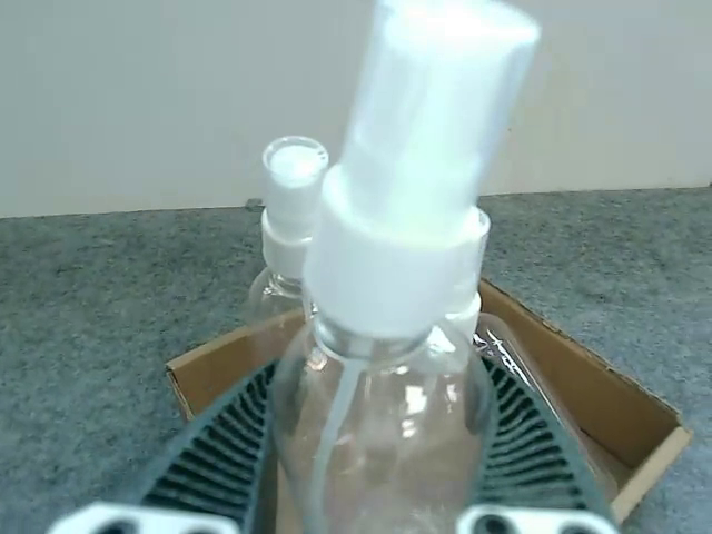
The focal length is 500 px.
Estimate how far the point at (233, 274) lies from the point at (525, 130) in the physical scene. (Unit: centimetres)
23.2
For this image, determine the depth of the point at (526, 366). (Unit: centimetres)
21.4
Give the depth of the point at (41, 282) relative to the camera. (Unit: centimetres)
30.5
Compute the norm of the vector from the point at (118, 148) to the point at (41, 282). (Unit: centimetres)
10.0
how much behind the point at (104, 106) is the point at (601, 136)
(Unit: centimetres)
5.9
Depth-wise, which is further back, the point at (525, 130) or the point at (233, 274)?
point at (525, 130)
